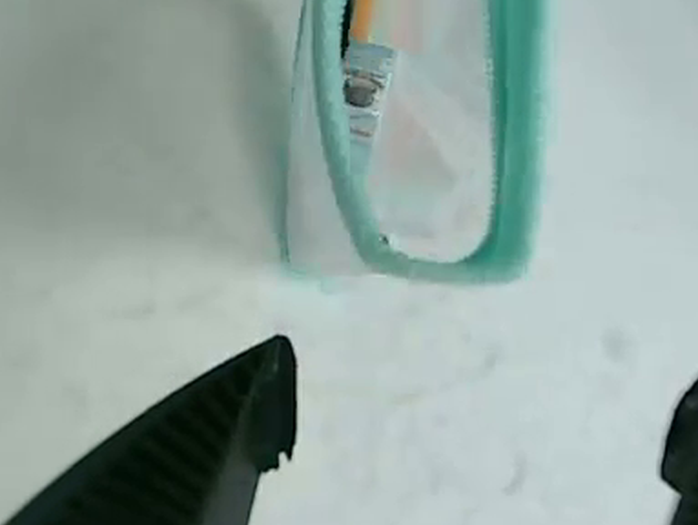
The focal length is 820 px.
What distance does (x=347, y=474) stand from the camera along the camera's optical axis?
32.6cm

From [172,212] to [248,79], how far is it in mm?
68

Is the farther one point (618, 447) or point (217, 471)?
point (618, 447)

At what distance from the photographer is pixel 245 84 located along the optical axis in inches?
13.67

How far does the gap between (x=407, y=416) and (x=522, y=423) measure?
53 millimetres

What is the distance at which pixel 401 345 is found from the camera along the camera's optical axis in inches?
13.62

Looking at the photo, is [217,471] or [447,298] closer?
[217,471]

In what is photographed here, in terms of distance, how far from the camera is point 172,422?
0.372ft

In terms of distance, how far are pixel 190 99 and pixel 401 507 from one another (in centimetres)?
18.7

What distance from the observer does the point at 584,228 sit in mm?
387

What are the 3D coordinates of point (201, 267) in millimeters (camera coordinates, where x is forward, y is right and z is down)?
(324, -58, 2)

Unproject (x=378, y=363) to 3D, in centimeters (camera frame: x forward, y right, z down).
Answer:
(34.0, 1.2, 4.2)

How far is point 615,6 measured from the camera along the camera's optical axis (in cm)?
42.2

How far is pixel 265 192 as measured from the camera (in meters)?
0.34

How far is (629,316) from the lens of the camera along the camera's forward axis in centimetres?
38.5

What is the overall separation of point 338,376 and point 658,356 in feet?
0.52

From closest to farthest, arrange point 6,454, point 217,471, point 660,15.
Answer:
point 217,471 < point 6,454 < point 660,15

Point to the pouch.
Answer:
(511, 35)
